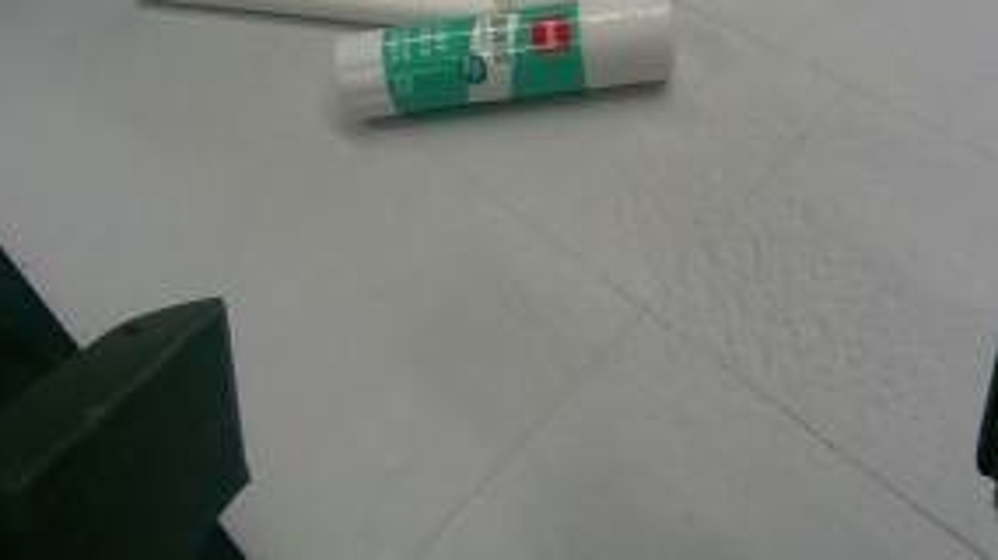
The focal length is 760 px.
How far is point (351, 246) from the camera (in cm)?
21.6
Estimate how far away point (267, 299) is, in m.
0.21
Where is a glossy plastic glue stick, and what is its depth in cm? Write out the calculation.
Position in the image: (579, 43)
Endpoints: (342, 78), (671, 33)
Size in the image = sqrt((671 - 342)^2 + (78 - 33)^2) = 332 px
Physical size: about 9.4 cm
Depth = focal length * physical size / size in the image = 760 * 9.4 / 332 = 21.5 cm
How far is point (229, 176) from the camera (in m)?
0.23
